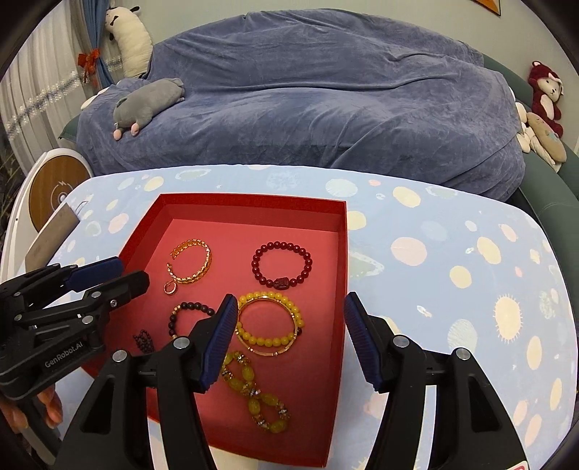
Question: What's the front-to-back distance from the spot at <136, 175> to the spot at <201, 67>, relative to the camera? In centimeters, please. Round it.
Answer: 51 cm

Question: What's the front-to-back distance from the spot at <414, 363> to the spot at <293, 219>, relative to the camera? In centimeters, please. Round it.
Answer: 20 cm

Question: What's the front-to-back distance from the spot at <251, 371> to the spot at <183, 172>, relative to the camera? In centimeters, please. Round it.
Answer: 21 cm

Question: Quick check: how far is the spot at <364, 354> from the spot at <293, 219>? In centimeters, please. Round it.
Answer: 20 cm

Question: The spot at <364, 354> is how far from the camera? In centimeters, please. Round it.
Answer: 8 cm

